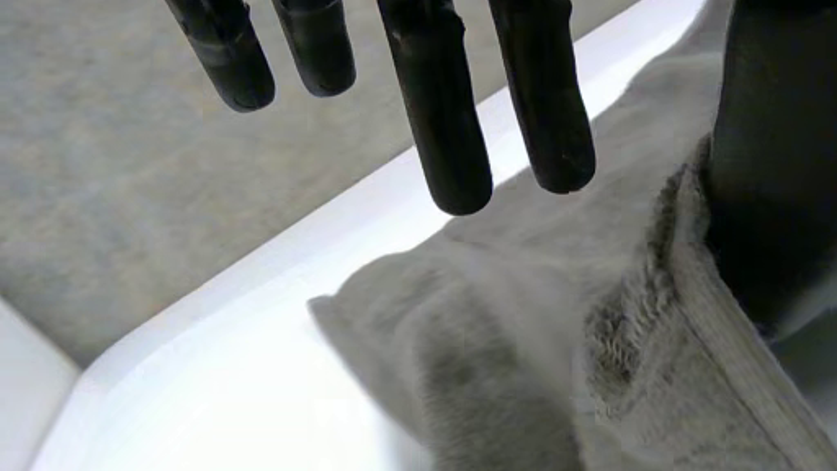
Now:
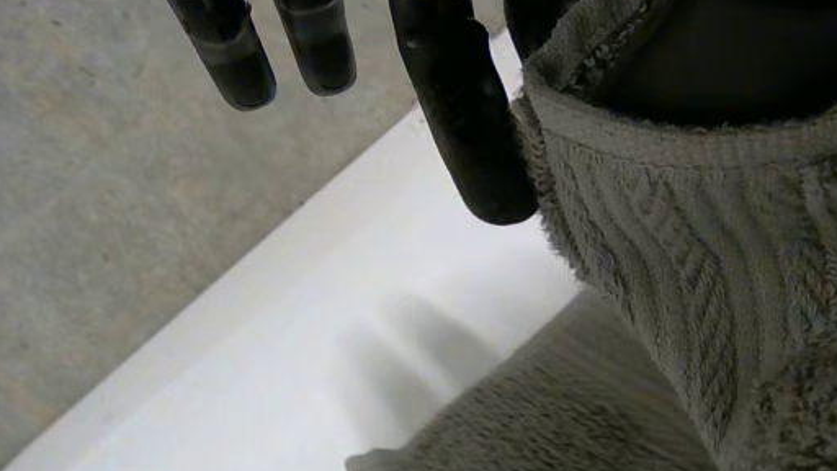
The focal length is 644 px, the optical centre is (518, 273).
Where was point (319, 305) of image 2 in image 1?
[351, 260]
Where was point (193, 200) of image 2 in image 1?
[278, 164]
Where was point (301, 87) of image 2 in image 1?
[372, 86]
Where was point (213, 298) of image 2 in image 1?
[281, 241]
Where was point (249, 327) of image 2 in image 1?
[300, 268]
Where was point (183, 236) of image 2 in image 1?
[267, 190]
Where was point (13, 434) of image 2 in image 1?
[127, 318]
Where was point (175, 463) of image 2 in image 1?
[234, 353]
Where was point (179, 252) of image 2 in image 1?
[261, 202]
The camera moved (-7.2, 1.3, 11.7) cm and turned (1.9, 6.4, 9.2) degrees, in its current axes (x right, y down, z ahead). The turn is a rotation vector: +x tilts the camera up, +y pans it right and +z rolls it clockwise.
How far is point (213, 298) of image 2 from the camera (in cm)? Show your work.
In image 1: (281, 241)
Lens distortion: small
With the camera's turn undone = (281, 241) rotated by (-1.9, -6.4, -9.2) degrees = (195, 307)
Parallax in x = 195 - 213 = -18 px
Pixels from centre = 195 - 518 = -323 px
Depth = (focal length · move right - pixels from centre · move ahead) / parallax = (644 · (-7.2) - (-323) · 11.7) / (-18) = (-4636.8 - (-3779.1)) / (-18) = -857.7 / (-18) = 47.7 cm
